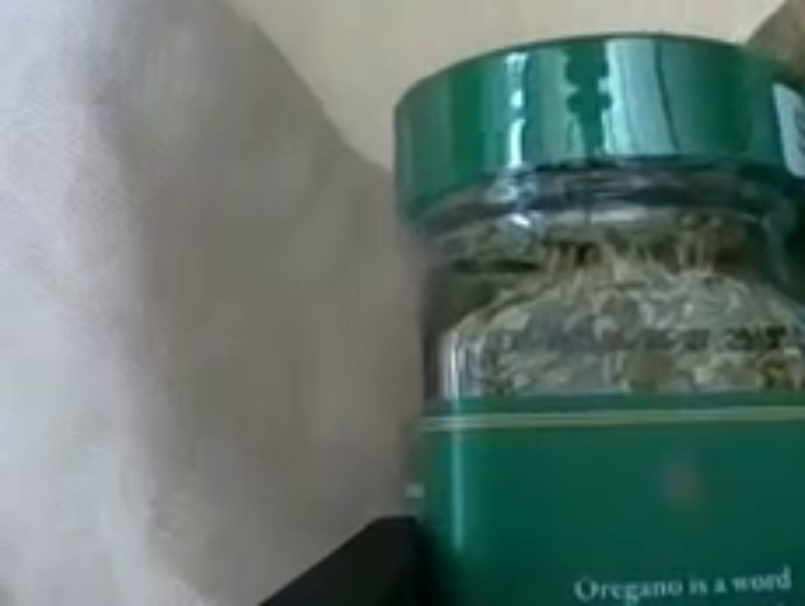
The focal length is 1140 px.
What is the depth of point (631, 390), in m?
0.098
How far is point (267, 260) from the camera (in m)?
0.132
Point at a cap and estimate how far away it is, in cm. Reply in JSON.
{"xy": [600, 96], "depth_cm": 9.9}
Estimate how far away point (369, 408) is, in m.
0.135
